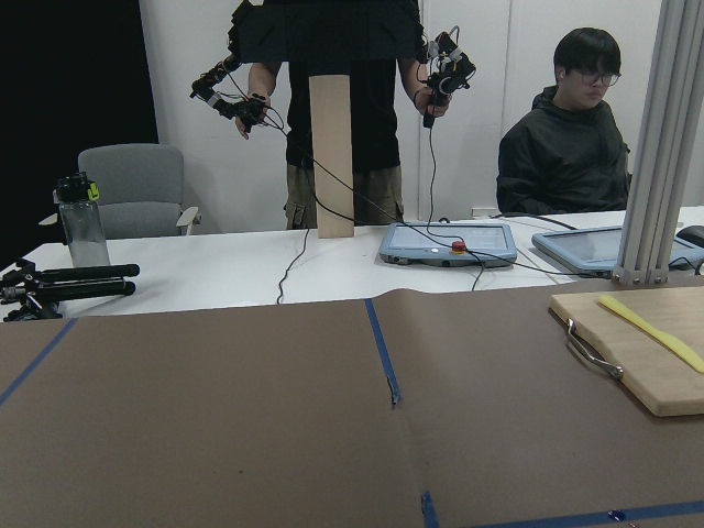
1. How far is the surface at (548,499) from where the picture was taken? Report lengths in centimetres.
Somewhere near 38.7 cm.
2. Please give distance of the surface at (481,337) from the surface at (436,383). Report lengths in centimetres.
The distance is about 11.5 cm.
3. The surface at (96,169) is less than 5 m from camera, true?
Yep.
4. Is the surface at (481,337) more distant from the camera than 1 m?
Nope.
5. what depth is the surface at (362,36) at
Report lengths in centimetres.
It's about 115.8 cm away.
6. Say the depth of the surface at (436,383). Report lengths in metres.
Its depth is about 0.532 m.
